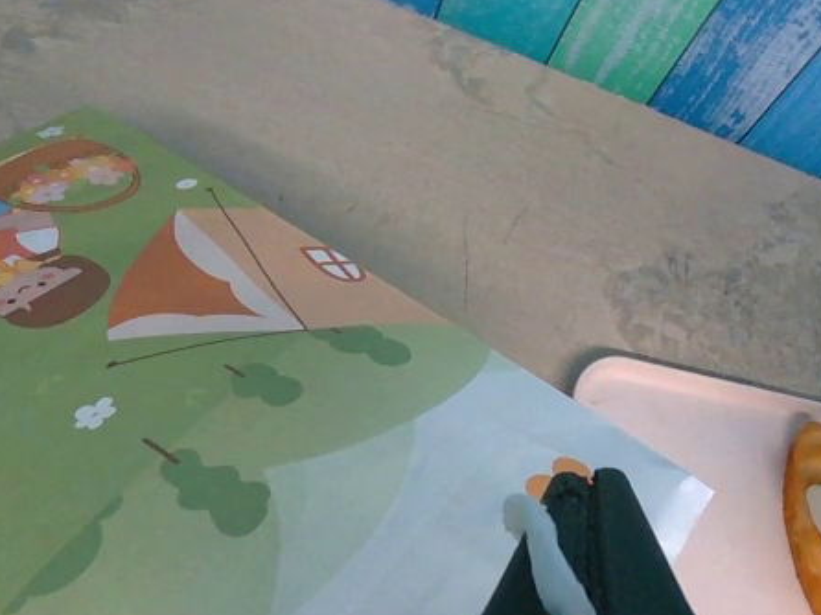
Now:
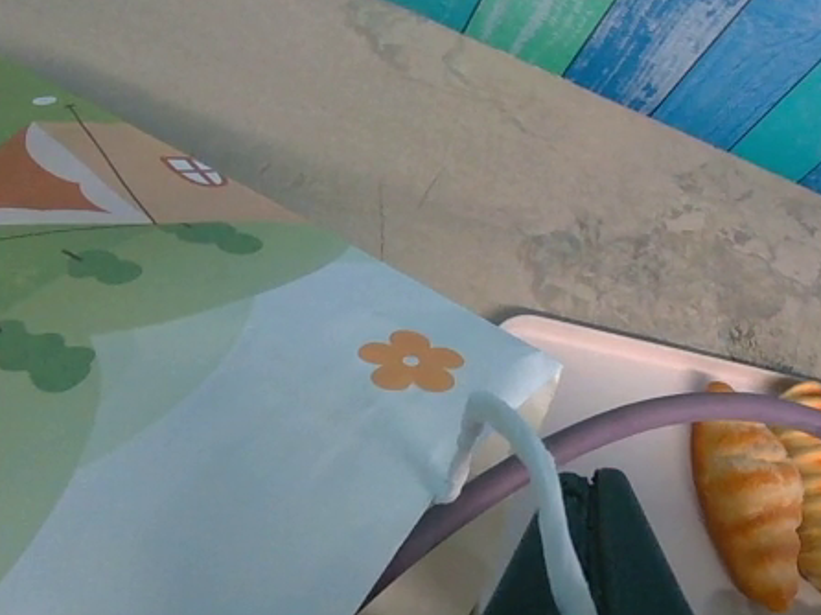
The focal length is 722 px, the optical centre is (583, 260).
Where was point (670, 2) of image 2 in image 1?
[761, 26]
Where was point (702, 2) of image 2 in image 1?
[794, 25]
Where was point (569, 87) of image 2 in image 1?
[655, 116]
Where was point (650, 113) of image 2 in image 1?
[739, 140]
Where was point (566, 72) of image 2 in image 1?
[651, 101]
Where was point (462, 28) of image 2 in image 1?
[546, 59]
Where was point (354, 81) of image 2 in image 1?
[439, 117]
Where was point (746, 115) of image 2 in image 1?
out of view
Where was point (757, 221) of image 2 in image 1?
out of view
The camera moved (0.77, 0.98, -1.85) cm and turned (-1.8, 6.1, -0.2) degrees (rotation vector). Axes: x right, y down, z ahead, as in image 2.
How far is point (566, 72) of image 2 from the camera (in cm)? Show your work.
Match in image 1: (651, 101)
Lens distortion: small
With the camera's turn undone = (651, 101) rotated by (1.8, -6.1, 0.2) degrees = (575, 78)
Shift in x = 575 − 566 = 9 px, too small to triangulate
Depth by eye ≈ 63.4 cm
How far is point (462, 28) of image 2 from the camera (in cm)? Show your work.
Match in image 1: (546, 59)
Lens distortion: small
With the camera's turn undone = (546, 59) rotated by (1.8, -6.1, 0.2) degrees = (468, 32)
Shift in x = 468 − 462 = 6 px, too small to triangulate
Depth by eye ≈ 59.3 cm
